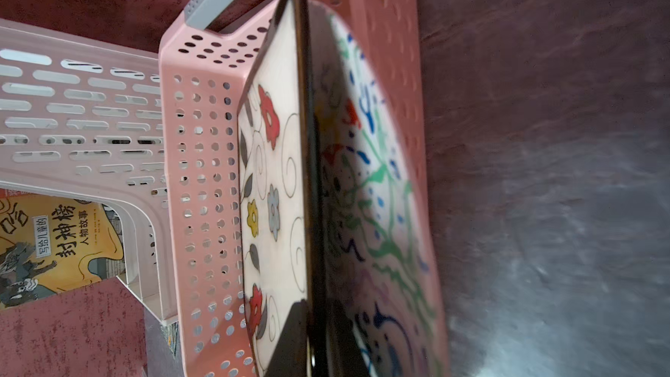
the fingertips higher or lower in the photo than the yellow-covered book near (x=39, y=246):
lower
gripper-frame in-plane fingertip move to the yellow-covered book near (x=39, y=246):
left by 366 mm, down by 146 mm
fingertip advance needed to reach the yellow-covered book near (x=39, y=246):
194 mm
